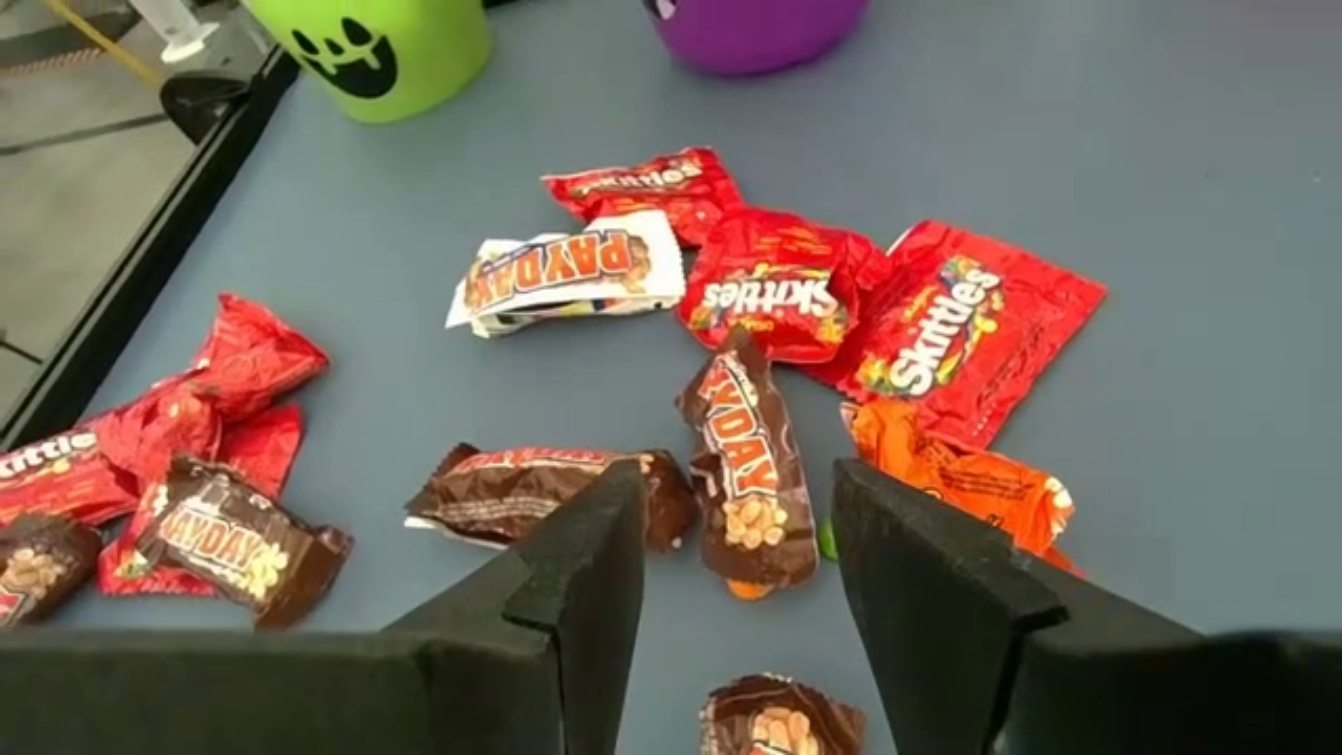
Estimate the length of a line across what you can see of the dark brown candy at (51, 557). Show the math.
Real size ≈ 3.7 cm
Endpoints: (51, 514), (51, 611)
Apparent size = 611 - 514 = 97 px
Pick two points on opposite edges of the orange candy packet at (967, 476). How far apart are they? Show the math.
Real size ≈ 6.5 cm
Endpoints: (843, 413), (1064, 525)
Apparent size = sqrt((1064 - 843)^2 + (525 - 413)^2) = 248 px
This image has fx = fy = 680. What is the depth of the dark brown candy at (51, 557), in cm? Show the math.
Depth = focal length * real size / apparent size = 680 * 3.7 / 97 = 25.9 cm
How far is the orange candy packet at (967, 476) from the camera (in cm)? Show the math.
Depth = focal length * real size / apparent size = 680 * 6.5 / 248 = 17.8 cm
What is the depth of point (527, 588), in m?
0.066
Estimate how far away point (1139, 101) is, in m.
0.274
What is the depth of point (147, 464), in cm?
28.3
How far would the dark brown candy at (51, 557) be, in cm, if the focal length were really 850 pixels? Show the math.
Depth = focal length * real size / apparent size = 850 * 3.7 / 97 = 32.4 cm
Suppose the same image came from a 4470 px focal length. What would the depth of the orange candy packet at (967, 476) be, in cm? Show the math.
Depth = focal length * real size / apparent size = 4470 * 6.5 / 248 = 117.2 cm
